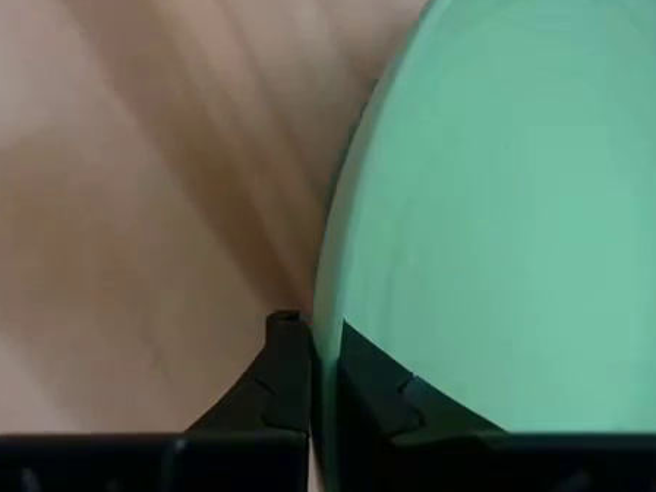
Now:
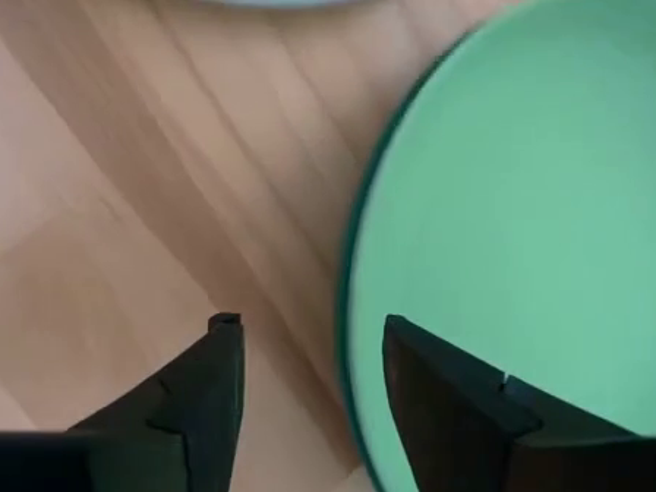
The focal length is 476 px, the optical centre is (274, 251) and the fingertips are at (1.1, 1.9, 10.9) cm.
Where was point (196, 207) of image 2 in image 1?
[197, 119]
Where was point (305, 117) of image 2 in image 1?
[313, 30]
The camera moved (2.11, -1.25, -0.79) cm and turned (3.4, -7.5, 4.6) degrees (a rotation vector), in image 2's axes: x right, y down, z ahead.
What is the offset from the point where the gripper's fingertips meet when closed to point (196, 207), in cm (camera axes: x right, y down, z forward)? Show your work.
Same point in image 1: (197, 119)
Lens distortion: small
Corrected for the turn = (197, 119) rotated by (-3.4, 7.5, -4.6) degrees = (252, 154)
Shift in x = 252 - 196 = 56 px
Pixels from centre = 252 - 274 = -22 px
Depth = (focal length * move right - pixels from centre * move ahead) / shift = (476 * 2.11 - (-22) * (-0.79)) / 56 = (1004.36 - 17.38) / 56 = 986.98 / 56 = 17.6 cm
Right of the camera = (x - centre x) * depth / focal length = (196 - 274) * 17.6 / 476 = -2.9 cm
Down from the camera = (y - centre y) * depth / focal length = (207 - 251) * 17.6 / 476 = -1.6 cm
From the fingertips = (right, down, depth) - fingertips = (-2.9, -1.6, 17.6) - (1.1, 1.9, 10.9) = (-4.0, -3.5, 6.7) cm
If I closed now, would that point be between the fingertips? no
